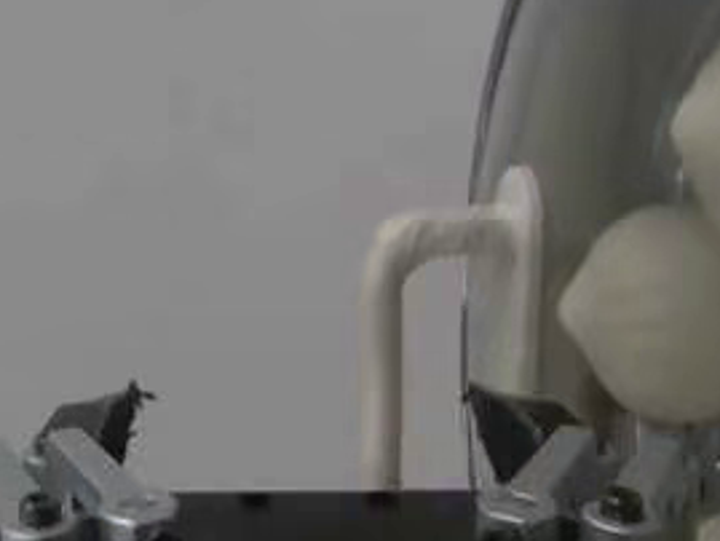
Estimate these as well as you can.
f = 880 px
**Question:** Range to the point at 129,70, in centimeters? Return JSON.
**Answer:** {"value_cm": 50.7}

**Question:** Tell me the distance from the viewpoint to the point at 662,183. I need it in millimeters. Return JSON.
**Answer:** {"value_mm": 331}

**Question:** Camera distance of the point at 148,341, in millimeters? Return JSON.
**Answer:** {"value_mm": 528}

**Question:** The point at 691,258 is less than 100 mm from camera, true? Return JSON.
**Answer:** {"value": false}

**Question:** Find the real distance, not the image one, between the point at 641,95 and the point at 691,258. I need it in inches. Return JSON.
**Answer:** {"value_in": 2.4}

